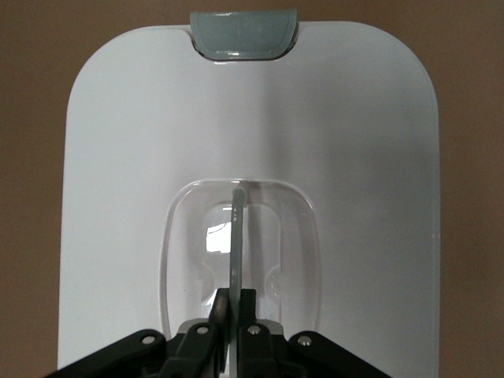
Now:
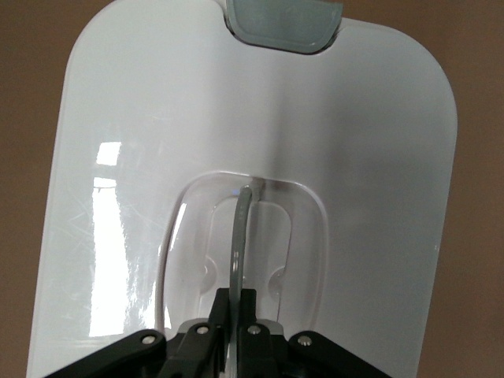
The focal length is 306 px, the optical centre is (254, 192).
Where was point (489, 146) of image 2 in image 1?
[457, 104]
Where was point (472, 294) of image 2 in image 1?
[472, 240]
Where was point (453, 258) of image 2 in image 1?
[447, 211]
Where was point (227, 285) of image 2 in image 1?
moved
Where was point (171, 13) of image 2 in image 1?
[152, 54]
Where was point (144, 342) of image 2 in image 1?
on the gripper
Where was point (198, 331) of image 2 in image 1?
on the gripper
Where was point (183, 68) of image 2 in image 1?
[171, 95]
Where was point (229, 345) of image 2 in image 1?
on the gripper
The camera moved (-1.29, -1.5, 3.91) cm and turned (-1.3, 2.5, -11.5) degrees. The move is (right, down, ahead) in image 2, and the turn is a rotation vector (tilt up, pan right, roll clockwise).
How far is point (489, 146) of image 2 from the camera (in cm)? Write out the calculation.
Match in image 1: (457, 104)
Lens distortion: small
Corrected for the turn = (457, 104) rotated by (1.3, -2.5, 11.5) degrees = (453, 139)
Shift in x = 453 - 489 = -36 px
Pixels from centre = 453 - 254 = 199 px
Depth = (focal length · move right - pixels from centre · move ahead) / shift = (306 · (-1.29) - 199 · 3.91) / (-36) = (-394.74 - 778.09) / (-36) = -1172.83 / (-36) = 32.6 cm
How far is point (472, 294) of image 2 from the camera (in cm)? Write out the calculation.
Match in image 1: (472, 240)
Lens distortion: small
Corrected for the turn = (472, 240) rotated by (1.3, -2.5, 11.5) degrees = (439, 271)
Shift in x = 439 - 472 = -33 px
Pixels from centre = 439 - 254 = 185 px
Depth = (focal length · move right - pixels from centre · move ahead) / shift = (306 · (-1.29) - 185 · 3.91) / (-33) = (-394.74 - 723.35) / (-33) = -1118.09 / (-33) = 33.9 cm
